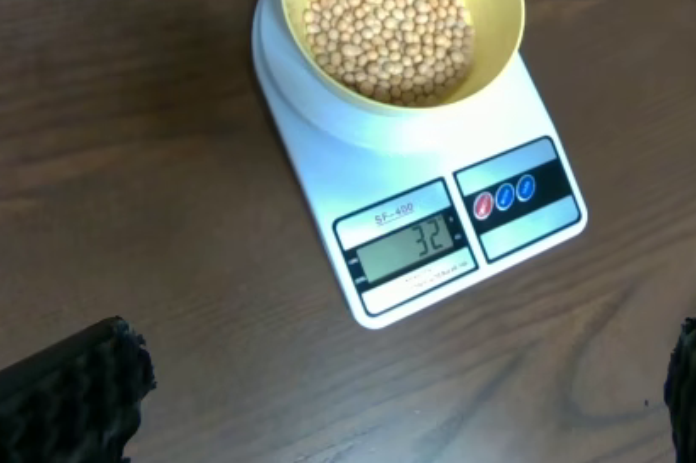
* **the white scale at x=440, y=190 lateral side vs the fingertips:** Right.
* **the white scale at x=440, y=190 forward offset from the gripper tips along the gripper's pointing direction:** 19.8 cm.
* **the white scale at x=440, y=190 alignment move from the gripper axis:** 1.5 cm right, 7.5 cm down.
